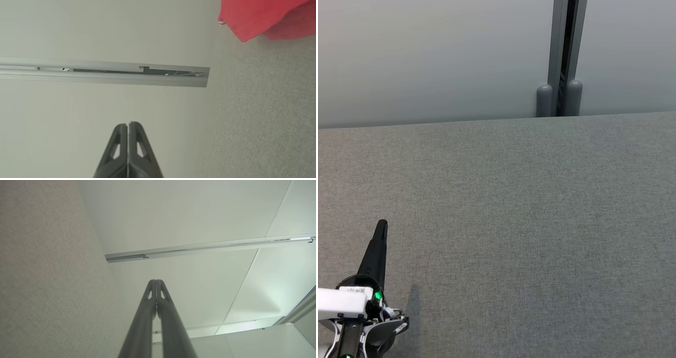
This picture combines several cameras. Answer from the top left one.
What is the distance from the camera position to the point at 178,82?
73.1 cm

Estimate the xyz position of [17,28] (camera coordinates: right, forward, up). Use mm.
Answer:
(-444, 666, 193)

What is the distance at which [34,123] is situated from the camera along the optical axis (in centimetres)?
74.1

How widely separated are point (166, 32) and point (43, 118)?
1.665 ft

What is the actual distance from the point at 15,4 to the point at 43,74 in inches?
8.90

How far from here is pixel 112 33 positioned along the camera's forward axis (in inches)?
26.18

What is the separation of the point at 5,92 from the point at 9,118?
96mm

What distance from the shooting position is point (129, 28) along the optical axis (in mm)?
669

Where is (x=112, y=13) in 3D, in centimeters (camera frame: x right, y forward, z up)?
(-13.3, 65.1, 21.9)

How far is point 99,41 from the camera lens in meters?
0.67

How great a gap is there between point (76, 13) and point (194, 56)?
1.265 ft

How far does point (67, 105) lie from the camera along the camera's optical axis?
0.71 metres

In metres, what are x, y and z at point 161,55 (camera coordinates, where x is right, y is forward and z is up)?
(0.008, 0.717, 0.103)

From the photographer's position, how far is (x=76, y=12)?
2.114 ft

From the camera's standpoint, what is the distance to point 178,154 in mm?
768

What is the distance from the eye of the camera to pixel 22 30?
0.67m

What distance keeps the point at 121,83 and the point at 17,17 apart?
1.268ft

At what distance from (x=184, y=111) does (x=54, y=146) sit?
489mm
